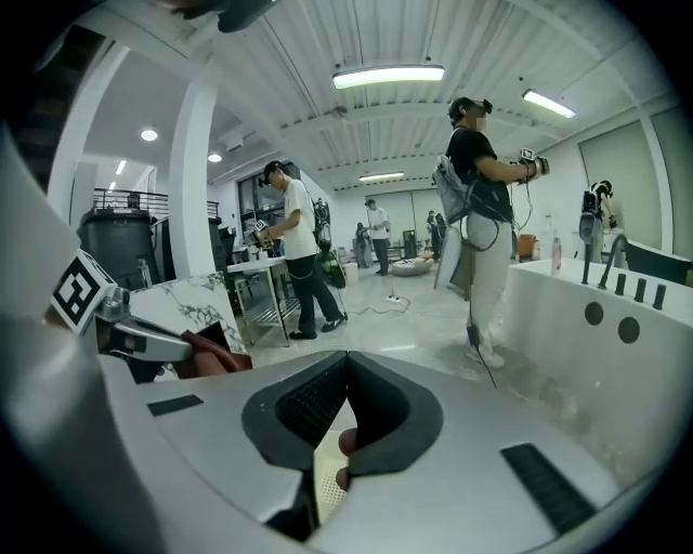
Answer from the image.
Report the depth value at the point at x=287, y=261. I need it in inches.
Its depth is about 52.6 in.
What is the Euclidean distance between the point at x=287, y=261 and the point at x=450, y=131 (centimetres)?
About 383.1 cm.
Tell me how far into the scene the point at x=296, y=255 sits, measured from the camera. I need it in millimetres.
1273 mm from the camera.
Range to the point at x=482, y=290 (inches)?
I'd say 29.8 in.
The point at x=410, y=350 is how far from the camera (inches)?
44.0 in.
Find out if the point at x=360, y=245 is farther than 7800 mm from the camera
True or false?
false
